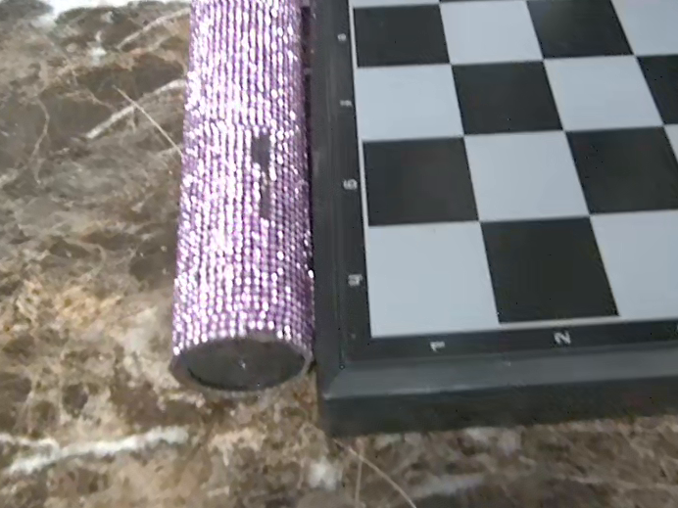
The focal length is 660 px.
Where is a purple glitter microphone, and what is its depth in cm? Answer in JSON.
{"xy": [244, 225], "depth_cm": 17.6}
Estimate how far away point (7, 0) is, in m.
0.29
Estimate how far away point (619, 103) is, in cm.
21.3
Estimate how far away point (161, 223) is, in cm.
22.1
